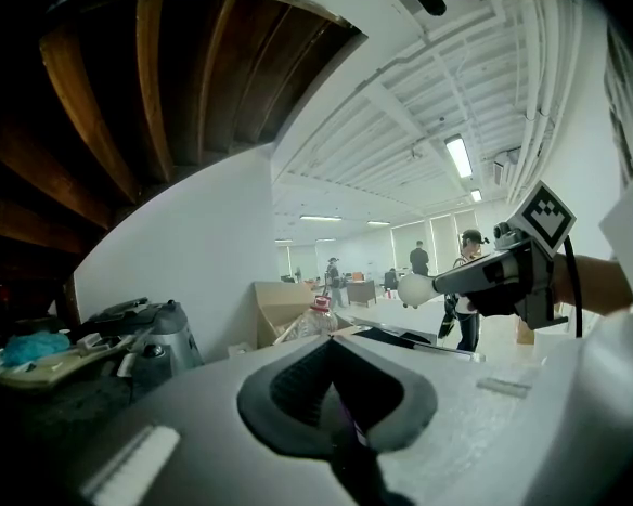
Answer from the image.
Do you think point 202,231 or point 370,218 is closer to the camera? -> Point 202,231.
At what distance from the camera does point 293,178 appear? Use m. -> 2.26 m.
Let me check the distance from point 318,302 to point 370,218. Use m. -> 3.73 m.
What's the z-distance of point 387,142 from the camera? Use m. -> 1.66 m.
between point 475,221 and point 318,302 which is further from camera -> Point 475,221.
